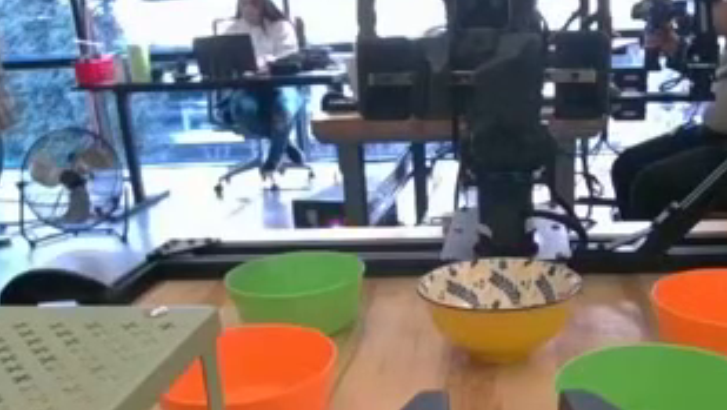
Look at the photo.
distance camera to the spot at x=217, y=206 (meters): 4.105
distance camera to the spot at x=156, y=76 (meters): 3.997
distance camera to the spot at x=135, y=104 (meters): 4.170
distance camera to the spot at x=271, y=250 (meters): 0.853
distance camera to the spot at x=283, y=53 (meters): 3.878
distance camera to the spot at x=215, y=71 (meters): 3.880
